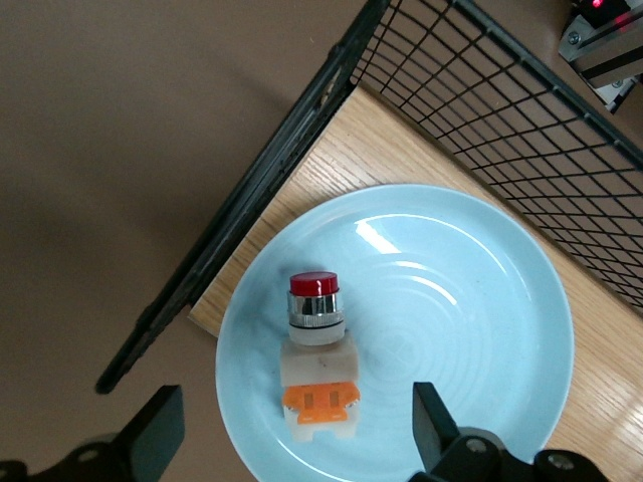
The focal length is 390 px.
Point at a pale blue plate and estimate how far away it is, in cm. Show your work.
Location: (472, 332)
Edge pixels: (219, 333), (573, 333)
Span in the image = 573 - 219 = 354 px
True span ≈ 18.0 cm
Distance from the camera = focal length * true span / span in the image = 390 * 18.0 / 354 = 19.8 cm
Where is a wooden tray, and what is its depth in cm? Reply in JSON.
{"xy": [337, 151], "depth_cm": 20.3}
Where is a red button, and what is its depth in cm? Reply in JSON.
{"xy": [316, 351], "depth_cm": 17.9}
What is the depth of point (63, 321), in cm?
35.7
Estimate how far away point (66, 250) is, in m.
0.349
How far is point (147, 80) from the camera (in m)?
0.336
